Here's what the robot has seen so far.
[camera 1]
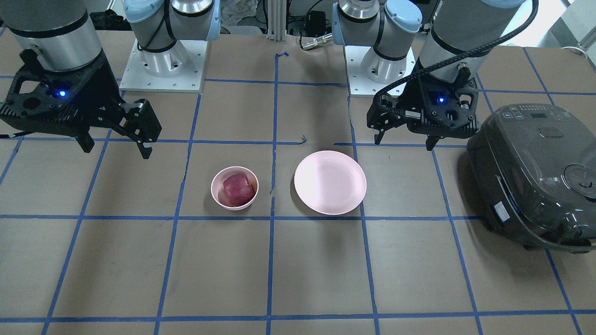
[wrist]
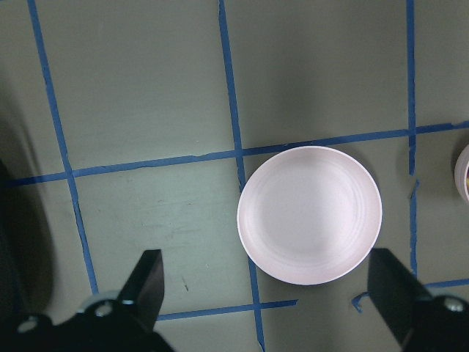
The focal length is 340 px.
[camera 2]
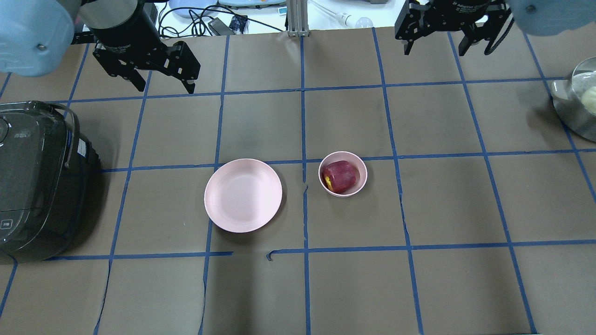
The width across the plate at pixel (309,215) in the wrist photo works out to 0.20 m.
